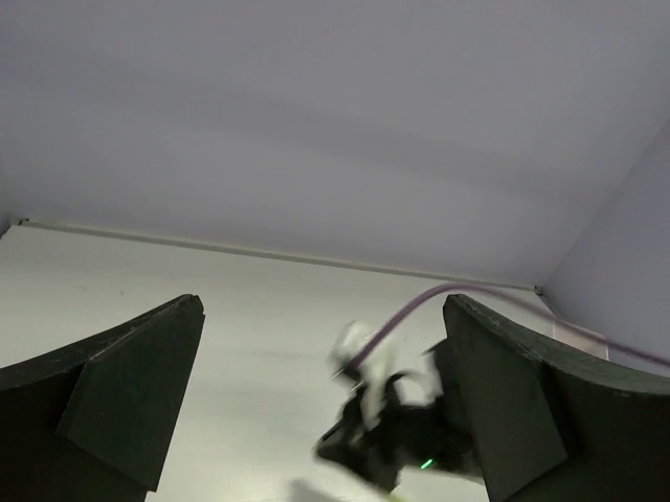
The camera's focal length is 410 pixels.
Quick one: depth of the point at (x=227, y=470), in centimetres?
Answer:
Its depth is about 44.5 cm.
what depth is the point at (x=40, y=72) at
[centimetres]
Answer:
Estimated at 59.0 cm.
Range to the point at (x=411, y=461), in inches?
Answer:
About 13.3 in.
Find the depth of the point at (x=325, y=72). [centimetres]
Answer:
Looks like 66.7 cm.
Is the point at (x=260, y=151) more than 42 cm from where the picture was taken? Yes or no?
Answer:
yes
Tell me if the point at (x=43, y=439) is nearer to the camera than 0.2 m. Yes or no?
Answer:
yes
